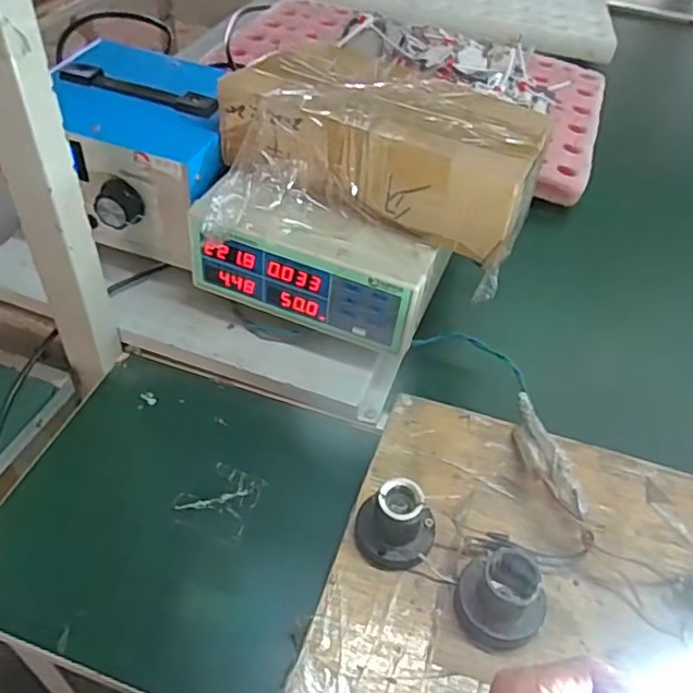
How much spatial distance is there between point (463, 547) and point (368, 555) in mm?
69

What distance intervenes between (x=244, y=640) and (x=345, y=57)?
502 millimetres

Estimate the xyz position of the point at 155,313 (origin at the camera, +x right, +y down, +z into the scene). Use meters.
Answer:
(-0.174, -0.030, 0.582)

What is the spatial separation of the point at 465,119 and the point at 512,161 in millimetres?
75

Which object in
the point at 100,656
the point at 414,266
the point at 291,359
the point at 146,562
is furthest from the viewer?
the point at 291,359

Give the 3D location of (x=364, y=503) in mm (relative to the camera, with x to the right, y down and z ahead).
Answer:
(14, 119, 482)

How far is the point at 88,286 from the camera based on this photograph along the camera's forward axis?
1.714 ft

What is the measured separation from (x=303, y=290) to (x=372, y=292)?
6.6 cm

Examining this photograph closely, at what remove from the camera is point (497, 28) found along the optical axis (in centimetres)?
114.3

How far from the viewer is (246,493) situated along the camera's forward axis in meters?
0.510

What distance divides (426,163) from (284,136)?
0.129 meters

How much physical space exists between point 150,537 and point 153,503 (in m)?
0.027

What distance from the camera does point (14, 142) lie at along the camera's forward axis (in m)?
0.430

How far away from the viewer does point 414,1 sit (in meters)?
1.155

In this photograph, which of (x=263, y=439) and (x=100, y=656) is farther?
(x=263, y=439)

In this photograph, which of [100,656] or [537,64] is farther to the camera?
[537,64]

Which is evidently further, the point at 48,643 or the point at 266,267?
the point at 266,267

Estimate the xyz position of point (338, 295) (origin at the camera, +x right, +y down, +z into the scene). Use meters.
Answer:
(-0.007, -0.043, 0.545)

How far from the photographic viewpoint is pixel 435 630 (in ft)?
1.417

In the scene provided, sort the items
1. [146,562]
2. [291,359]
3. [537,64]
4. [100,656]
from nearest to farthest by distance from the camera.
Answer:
[100,656], [146,562], [291,359], [537,64]

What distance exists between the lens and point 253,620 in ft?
1.435

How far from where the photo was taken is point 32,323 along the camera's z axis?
0.645 meters

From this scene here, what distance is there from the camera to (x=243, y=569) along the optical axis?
46.5cm
